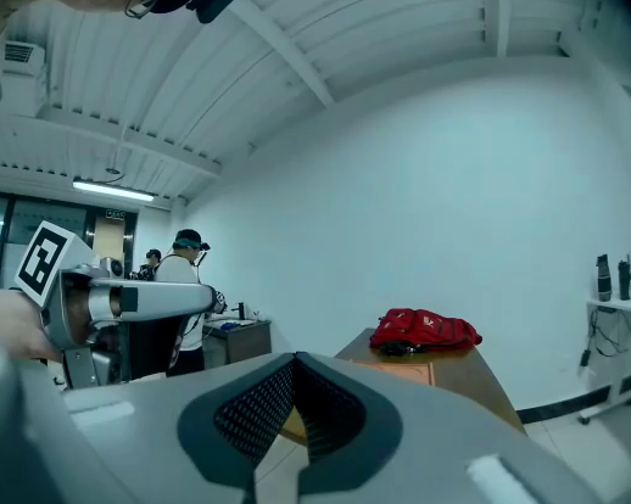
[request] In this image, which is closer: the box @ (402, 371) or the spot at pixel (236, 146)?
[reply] box @ (402, 371)
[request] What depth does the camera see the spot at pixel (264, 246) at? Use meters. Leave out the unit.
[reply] 1.726
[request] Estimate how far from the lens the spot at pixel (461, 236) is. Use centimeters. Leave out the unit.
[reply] 93.1
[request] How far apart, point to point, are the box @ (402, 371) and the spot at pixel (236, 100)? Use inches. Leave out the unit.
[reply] 91.1
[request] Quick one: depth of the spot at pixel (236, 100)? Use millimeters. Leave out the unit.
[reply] 1453
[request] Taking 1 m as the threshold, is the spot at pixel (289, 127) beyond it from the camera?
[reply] yes
